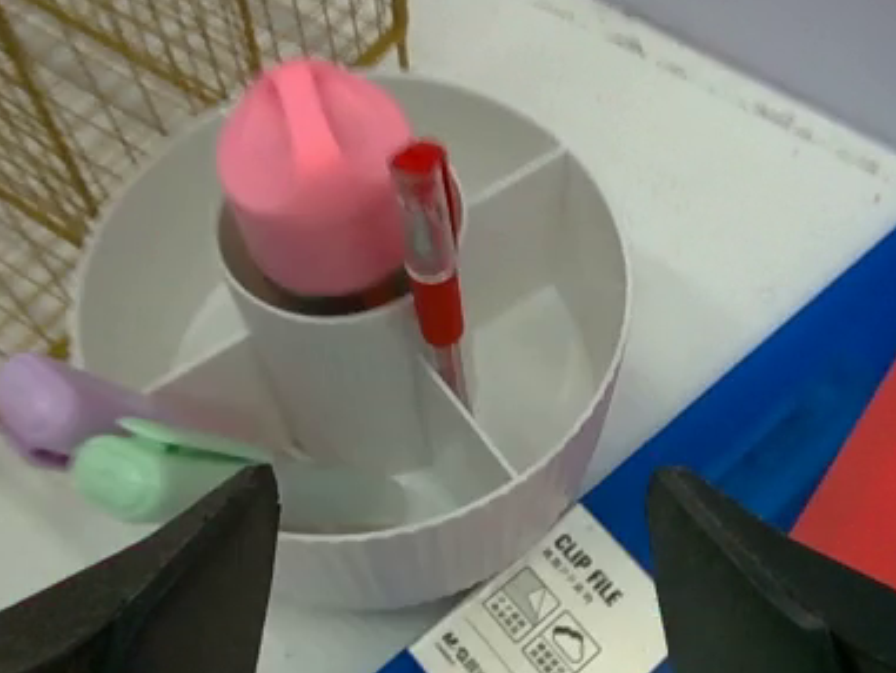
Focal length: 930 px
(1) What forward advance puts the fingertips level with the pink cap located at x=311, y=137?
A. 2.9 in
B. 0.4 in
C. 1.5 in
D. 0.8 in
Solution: A
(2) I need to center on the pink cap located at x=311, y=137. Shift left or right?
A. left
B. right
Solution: A
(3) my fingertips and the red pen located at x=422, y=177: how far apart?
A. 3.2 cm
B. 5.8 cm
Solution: B
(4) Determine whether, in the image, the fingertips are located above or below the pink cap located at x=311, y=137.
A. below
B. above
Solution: A
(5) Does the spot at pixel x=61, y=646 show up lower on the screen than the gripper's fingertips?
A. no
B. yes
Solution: B
